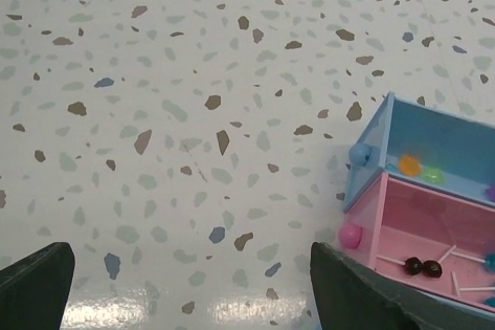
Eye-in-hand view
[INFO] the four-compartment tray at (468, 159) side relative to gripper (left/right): Right.
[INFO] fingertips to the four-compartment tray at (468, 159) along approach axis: 0.172 m.
